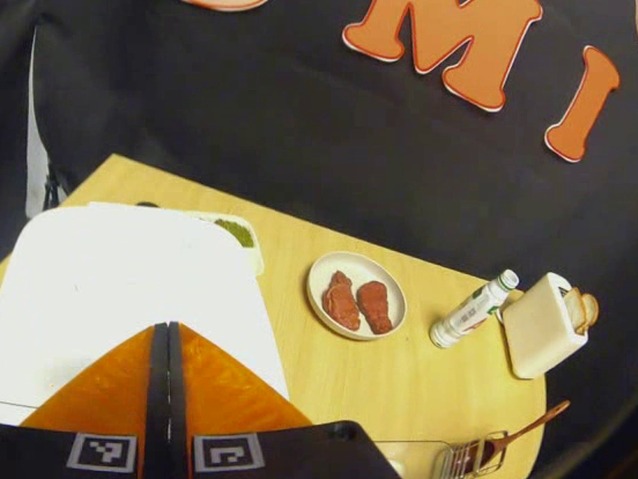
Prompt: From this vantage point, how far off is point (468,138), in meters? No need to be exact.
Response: Roughly 0.66m.

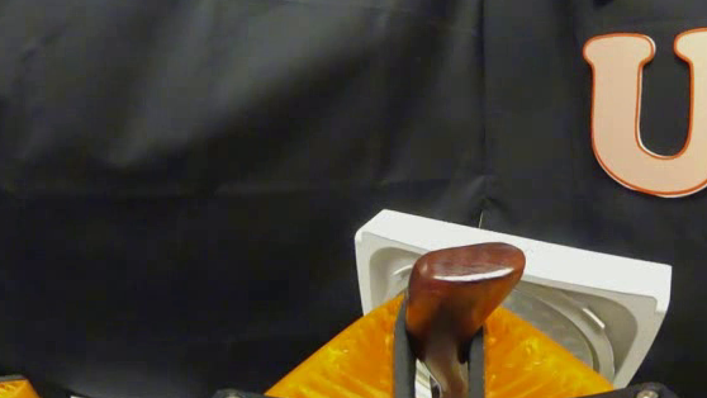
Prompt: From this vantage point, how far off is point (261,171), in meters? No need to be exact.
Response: Roughly 0.86m.

